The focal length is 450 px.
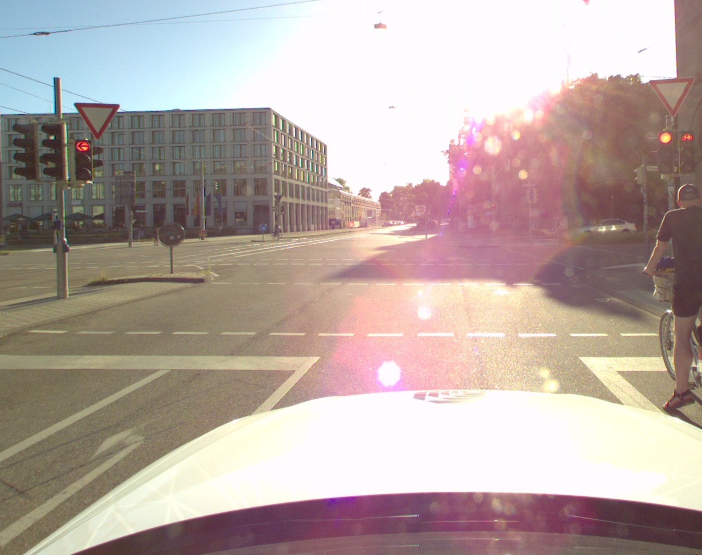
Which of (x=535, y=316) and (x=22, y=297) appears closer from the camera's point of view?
(x=535, y=316)

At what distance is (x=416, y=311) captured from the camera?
7.99 meters

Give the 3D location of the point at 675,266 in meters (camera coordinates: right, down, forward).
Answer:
(2.63, -0.06, 3.22)

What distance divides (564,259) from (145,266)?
16.3 meters

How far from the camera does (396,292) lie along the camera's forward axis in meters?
10.2

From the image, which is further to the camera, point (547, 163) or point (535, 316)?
point (547, 163)

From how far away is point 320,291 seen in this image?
34.7 ft

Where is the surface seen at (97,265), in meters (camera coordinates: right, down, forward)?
(-9.98, -0.66, 21.05)

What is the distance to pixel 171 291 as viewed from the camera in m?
11.3

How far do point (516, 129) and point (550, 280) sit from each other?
117ft

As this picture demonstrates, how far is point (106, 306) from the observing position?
31.9 feet

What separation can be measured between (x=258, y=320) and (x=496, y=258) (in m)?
12.4

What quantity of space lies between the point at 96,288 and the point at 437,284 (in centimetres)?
823

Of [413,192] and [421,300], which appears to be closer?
[421,300]

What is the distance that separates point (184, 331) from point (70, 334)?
1536 mm

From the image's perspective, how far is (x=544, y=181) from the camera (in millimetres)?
39128

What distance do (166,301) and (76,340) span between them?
299 cm

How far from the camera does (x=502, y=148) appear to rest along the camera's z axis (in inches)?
1717

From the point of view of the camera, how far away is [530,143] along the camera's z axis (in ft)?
146

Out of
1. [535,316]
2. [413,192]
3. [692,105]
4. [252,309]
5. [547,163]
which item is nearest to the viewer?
[535,316]

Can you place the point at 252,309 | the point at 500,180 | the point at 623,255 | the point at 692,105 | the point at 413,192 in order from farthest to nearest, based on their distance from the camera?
the point at 413,192
the point at 500,180
the point at 623,255
the point at 692,105
the point at 252,309

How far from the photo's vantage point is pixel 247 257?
2181 cm

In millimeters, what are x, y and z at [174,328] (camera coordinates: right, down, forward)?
(-2477, 696, 7471)
